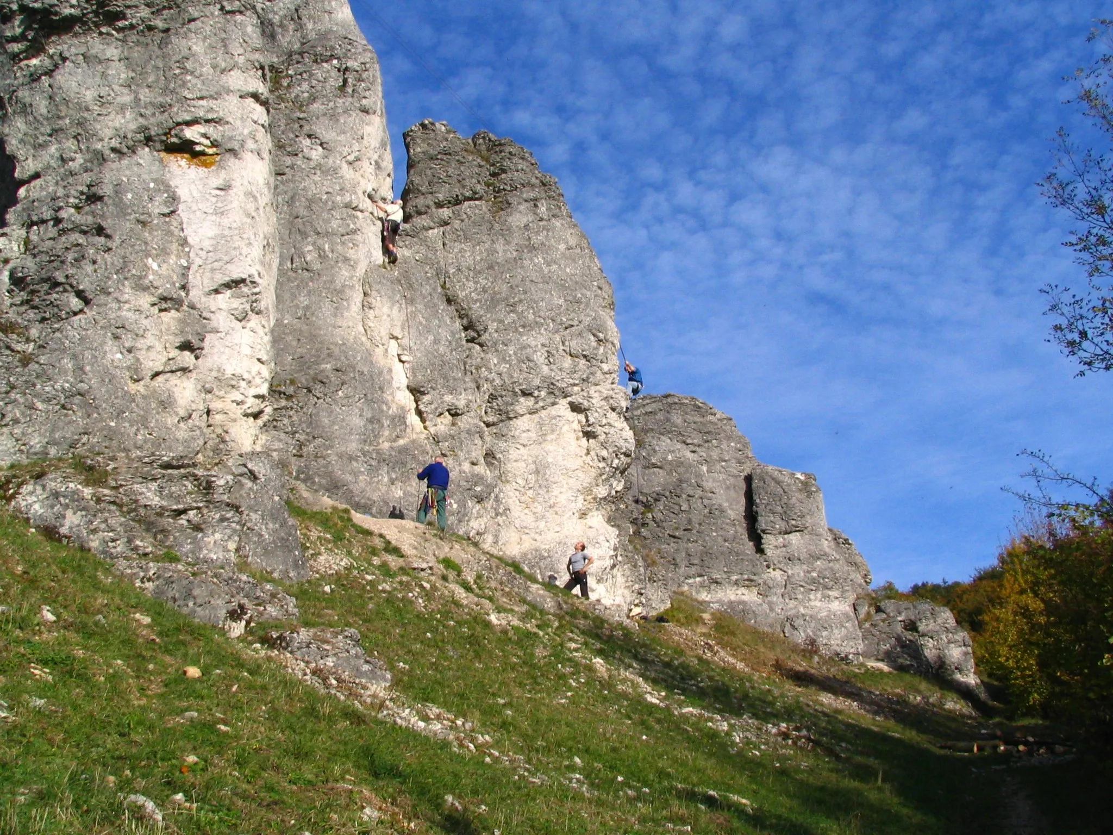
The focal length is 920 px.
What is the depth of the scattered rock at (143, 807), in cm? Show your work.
Edges: (125, 798), (162, 823)
True size: about 28.2 cm
Size in pixels = sqrt((162 - 125)^2 + (823 - 798)^2) = 45 px
Distance = focal length * true size / size in pixels = 920 * 28.2 / 45 = 576.5 cm
